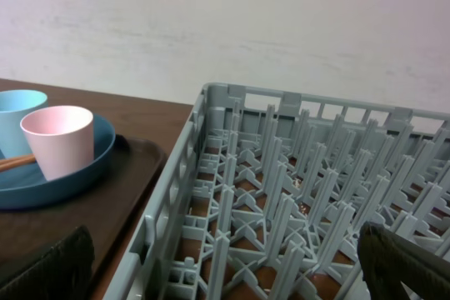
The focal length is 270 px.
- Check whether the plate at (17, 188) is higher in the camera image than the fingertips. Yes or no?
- Yes.
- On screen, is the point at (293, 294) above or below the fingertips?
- Below.
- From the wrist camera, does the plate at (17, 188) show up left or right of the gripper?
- Left.
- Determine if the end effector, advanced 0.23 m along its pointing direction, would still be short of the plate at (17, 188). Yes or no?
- No.
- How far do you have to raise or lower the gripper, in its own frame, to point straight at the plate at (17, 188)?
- Down 0.075 m.
